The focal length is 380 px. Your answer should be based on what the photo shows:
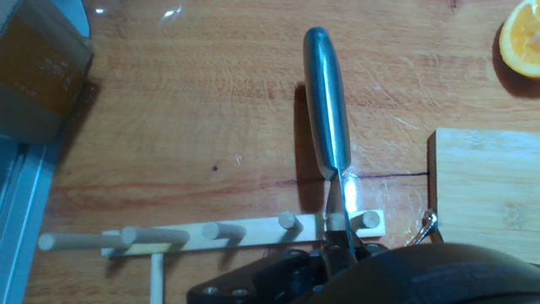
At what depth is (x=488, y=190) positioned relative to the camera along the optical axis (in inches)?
10.92

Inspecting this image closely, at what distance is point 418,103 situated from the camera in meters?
0.319

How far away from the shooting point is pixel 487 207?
0.901 feet

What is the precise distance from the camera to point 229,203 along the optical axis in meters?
0.309

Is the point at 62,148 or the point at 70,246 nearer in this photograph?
the point at 70,246

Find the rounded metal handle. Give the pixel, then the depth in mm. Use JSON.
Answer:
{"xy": [325, 100], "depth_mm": 234}

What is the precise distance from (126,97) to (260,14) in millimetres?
144

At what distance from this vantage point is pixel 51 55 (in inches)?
12.00

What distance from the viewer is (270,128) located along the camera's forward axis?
0.324m

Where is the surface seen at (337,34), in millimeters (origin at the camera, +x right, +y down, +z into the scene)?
(55, -108, 344)

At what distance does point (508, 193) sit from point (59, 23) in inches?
14.47

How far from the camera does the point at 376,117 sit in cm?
31.9

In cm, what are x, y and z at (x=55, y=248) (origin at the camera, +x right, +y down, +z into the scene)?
(-11.4, 4.9, 19.8)

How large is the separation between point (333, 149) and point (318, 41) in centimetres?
7.5

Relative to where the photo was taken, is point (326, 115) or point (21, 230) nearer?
point (326, 115)

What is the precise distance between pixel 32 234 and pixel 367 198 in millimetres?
275

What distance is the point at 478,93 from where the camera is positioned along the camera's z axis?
0.317 meters

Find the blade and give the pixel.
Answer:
[342, 210]

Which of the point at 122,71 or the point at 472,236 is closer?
the point at 472,236
